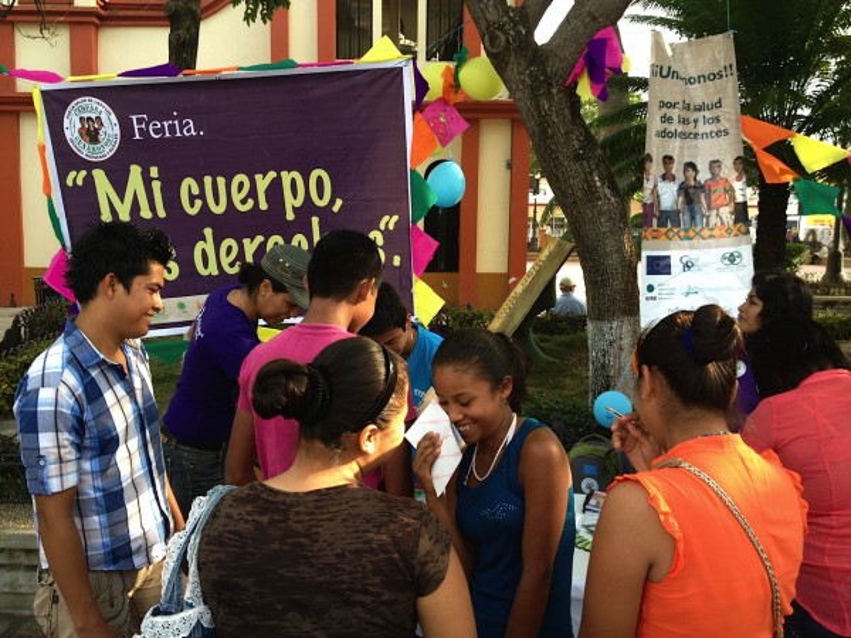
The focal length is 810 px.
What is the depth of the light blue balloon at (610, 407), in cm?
418.4
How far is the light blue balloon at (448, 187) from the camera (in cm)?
499.6
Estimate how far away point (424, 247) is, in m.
4.55
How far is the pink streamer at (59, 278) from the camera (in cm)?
417.6
